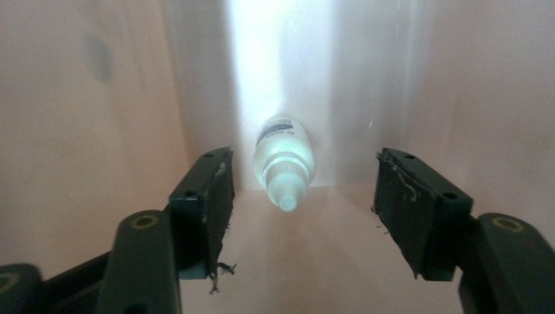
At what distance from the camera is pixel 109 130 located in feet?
0.593

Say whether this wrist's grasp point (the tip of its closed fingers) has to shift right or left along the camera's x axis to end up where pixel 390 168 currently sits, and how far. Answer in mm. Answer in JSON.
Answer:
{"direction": "right", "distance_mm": 30}

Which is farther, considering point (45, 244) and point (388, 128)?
point (45, 244)

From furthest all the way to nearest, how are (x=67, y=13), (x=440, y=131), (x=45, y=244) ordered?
(x=45, y=244) > (x=440, y=131) > (x=67, y=13)

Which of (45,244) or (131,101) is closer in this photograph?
(131,101)

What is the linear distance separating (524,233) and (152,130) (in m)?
0.182

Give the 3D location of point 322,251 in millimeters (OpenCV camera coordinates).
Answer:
(35, 73, 216)

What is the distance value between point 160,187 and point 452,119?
0.645 feet

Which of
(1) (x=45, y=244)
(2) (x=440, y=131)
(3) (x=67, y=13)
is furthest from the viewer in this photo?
(1) (x=45, y=244)

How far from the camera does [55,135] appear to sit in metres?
0.182

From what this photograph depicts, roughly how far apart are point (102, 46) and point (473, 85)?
0.219m

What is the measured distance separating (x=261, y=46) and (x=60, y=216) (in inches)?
7.36

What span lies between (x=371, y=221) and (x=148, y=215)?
0.173 m

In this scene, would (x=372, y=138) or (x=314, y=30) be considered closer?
(x=314, y=30)

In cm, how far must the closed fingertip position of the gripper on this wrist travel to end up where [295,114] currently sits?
7.1

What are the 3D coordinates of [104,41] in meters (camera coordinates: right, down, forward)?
(-0.098, -0.066, 0.161)

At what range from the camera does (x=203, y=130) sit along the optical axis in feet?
0.590

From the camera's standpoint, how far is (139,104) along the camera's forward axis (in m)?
0.174

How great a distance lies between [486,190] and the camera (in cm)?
19.7

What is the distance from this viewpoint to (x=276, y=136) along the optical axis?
12.7cm

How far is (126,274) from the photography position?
0.171 ft

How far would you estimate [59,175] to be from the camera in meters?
0.193

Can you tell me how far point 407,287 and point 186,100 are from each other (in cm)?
22.1

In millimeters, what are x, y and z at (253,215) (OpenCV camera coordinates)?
(-17, 42, 204)

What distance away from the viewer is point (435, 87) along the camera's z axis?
170 millimetres

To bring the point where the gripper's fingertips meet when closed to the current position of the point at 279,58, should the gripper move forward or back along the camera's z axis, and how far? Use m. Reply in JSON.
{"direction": "forward", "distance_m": 0.051}

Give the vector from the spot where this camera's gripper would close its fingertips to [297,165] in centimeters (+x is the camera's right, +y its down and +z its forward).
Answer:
(-0.1, -0.3, -1.0)
